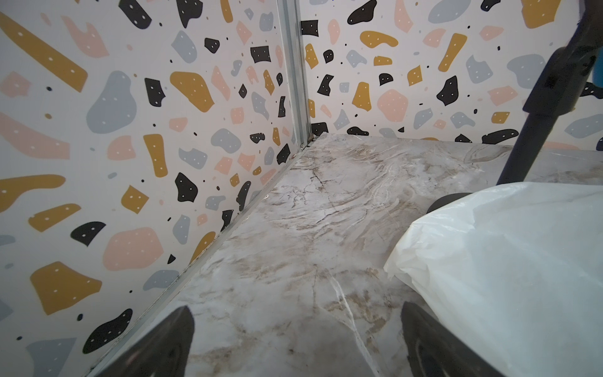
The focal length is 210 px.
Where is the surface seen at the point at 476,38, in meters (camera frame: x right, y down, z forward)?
(0.275, -0.228, 0.327)

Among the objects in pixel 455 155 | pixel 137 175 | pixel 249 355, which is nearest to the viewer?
pixel 249 355

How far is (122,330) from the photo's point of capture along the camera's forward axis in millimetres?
256

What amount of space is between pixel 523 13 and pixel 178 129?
0.495 meters

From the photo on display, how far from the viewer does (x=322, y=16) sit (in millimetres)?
402

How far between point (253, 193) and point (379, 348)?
32.7 centimetres

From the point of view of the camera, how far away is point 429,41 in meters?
0.352

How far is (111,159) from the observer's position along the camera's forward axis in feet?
0.741

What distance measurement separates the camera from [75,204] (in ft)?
0.681

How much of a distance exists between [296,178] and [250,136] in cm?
11.7

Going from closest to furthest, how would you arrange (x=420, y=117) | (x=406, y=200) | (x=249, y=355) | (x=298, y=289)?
(x=249, y=355) < (x=298, y=289) < (x=406, y=200) < (x=420, y=117)

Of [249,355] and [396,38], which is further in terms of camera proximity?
[396,38]

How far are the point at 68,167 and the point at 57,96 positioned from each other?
0.059 metres

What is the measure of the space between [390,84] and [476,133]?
17.8cm

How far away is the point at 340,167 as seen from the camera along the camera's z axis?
1.251ft

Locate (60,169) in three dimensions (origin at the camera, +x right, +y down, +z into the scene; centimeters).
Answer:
(-21.9, -2.4, 19.6)

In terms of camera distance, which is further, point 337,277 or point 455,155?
point 455,155

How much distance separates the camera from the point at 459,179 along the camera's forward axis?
1.023 ft

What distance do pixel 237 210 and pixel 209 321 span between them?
21.4cm

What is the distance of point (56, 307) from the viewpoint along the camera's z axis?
20.5 cm

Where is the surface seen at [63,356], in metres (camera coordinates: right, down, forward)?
(-0.237, 0.150, 0.214)

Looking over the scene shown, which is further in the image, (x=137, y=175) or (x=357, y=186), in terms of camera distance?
(x=357, y=186)

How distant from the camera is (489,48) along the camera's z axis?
0.326 meters
